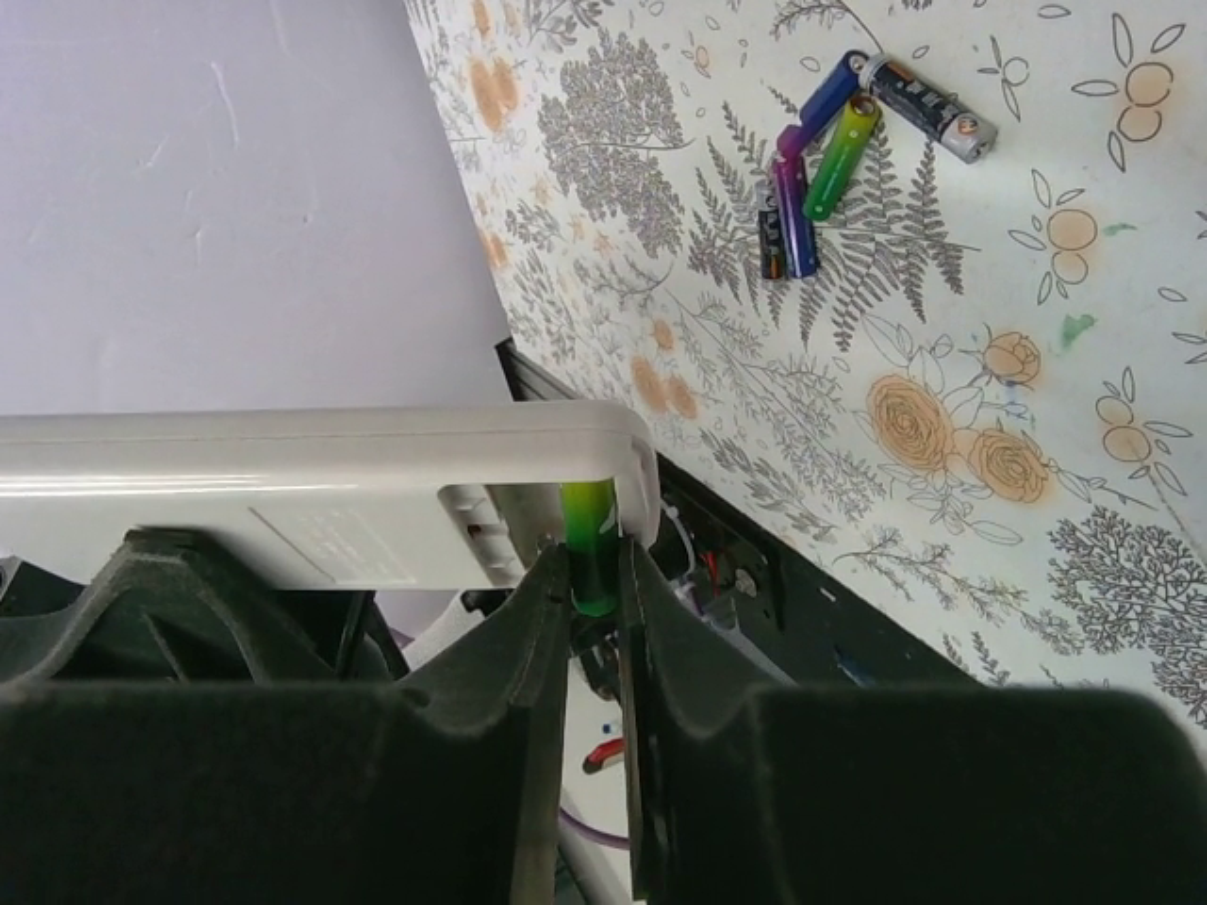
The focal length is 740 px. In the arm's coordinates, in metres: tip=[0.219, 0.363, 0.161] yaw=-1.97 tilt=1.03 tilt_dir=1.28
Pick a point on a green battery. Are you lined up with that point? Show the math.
Green battery: pixel (589, 504)
Where the gripper would land if lowered vertically: (1084, 295)
Gap right in the image ≈ 0.000 m
Gap up in the image ≈ 0.023 m (measured in the arm's xy plane; from this camera angle, the point appears below the landing spot)
Image right, in the arm's axes = (cos(yaw), sin(yaw)) = (cos(-1.97), sin(-1.97)) = (-0.389, -0.921)
Image up, in the arm's axes = (-sin(yaw), cos(yaw)) = (0.921, -0.389)
Move = gap right × image right + gap up × image up = 0.000 × (-0.389, -0.921) + 0.023 × (0.921, -0.389) = (0.021, -0.009) m
Goal = tip + move = (0.219, 0.363) + (0.021, -0.009) = (0.240, 0.354) m
Distance to move = √(0.021² + (-0.009)²) = 0.023 m
Lined up (within 0.02 m)? 0.023 ≥ 0.02, so no
